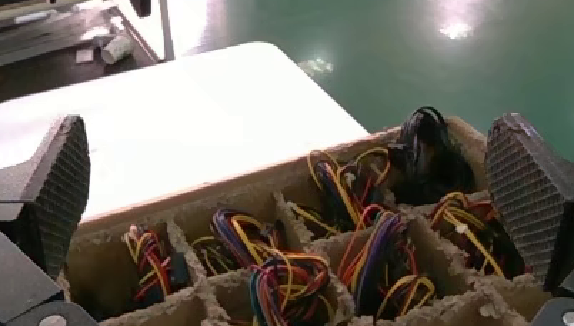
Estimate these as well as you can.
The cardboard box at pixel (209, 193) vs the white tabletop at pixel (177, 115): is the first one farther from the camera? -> no
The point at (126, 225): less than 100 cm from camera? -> yes
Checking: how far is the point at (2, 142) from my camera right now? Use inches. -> Depth: 38.5 in.
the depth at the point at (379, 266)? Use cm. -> Estimated at 45.5 cm.
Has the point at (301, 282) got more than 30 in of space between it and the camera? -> no
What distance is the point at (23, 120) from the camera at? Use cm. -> About 102.4 cm.
